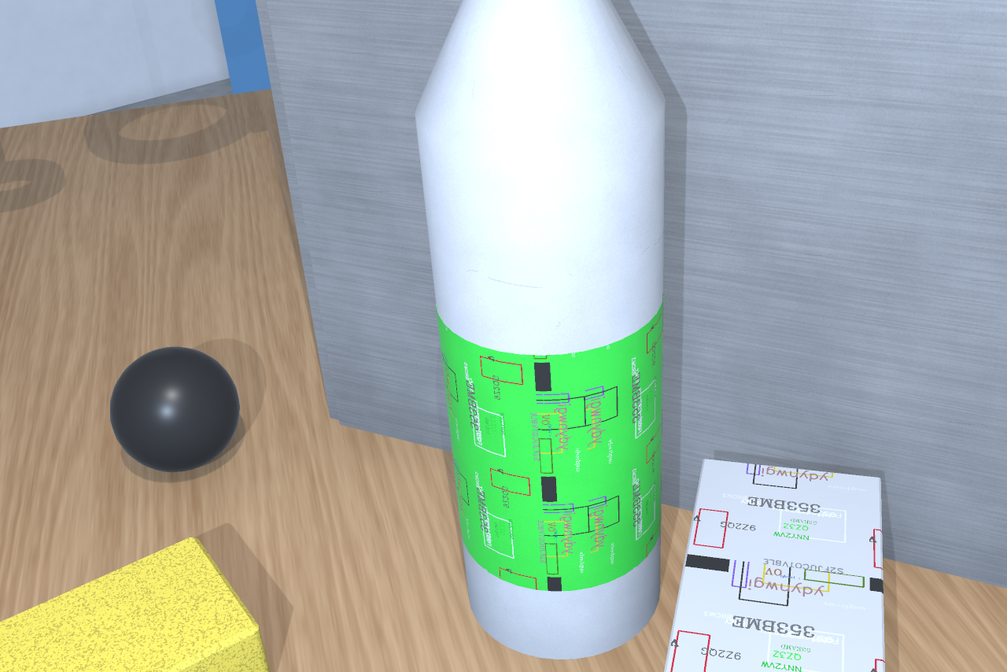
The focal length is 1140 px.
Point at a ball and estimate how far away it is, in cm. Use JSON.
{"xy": [175, 409], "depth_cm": 57.7}
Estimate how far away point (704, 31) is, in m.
0.438
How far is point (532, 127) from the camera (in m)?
0.366
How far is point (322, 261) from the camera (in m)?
0.587
